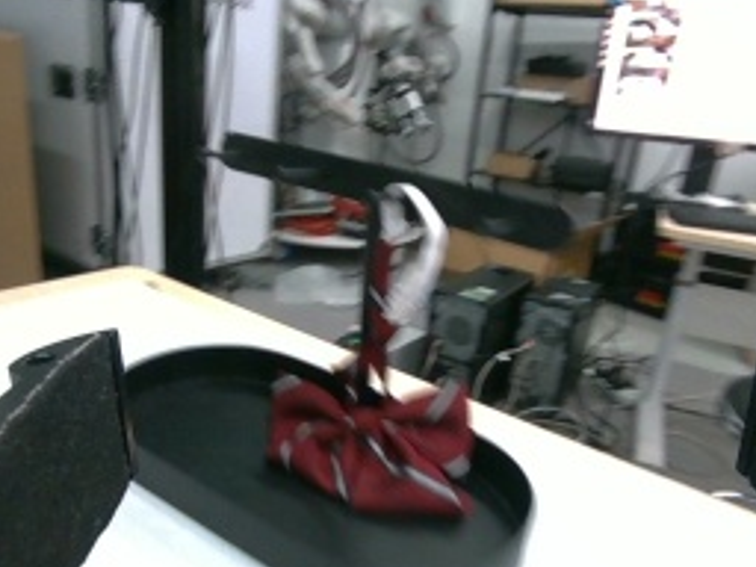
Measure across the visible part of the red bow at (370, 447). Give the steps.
Actual size ~ 12.7 cm
Edge pixels: (270, 443), (471, 451)
Apparent size = sqrt((471 - 270)**2 + (451 - 443)**2) = 201 px
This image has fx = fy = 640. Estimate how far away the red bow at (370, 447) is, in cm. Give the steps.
Distance = focal length * actual size / apparent size = 640 * 12.7 / 201 = 40.4 cm
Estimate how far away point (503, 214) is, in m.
0.327
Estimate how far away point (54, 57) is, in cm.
221.9
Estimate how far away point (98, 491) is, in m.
0.083
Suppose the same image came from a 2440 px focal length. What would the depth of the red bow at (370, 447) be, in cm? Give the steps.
Distance = focal length * actual size / apparent size = 2440 * 12.7 / 201 = 154.2 cm
